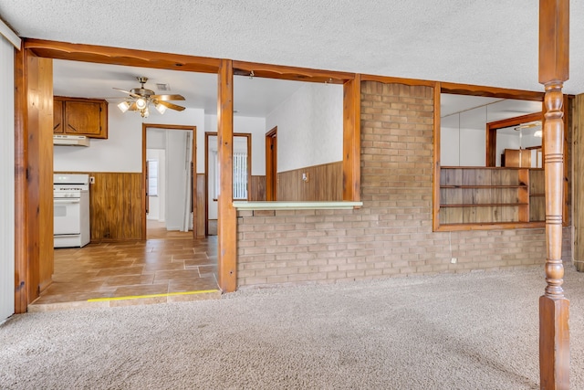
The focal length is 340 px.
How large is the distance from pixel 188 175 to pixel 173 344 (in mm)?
5509

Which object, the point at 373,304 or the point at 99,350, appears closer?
the point at 99,350

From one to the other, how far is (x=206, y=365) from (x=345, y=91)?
9.75ft

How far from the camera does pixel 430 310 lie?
2795mm

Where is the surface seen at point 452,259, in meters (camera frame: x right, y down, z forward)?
(1.85, 0.75, 3.95)

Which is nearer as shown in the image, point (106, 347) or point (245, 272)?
point (106, 347)

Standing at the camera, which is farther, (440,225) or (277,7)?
(440,225)

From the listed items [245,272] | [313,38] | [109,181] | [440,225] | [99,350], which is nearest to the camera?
[99,350]

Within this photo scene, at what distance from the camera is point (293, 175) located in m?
5.59

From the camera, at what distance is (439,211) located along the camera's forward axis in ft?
13.0

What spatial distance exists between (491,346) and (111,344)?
241cm

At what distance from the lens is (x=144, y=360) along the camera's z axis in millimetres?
1991

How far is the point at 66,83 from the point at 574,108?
22.3 feet

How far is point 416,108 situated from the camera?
3.83 meters

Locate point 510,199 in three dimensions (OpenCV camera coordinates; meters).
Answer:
(2.82, 0.06, 4.40)

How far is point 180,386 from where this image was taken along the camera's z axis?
1.73 metres

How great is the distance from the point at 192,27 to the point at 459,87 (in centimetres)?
299

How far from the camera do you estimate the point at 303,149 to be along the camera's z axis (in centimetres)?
515

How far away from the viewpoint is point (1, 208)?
2479 mm

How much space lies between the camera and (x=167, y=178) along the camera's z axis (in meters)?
7.52

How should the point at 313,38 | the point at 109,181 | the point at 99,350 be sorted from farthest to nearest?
the point at 109,181 → the point at 313,38 → the point at 99,350

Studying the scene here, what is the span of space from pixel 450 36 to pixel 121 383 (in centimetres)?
323

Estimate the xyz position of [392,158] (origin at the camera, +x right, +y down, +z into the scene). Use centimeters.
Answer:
(111, -40, 377)
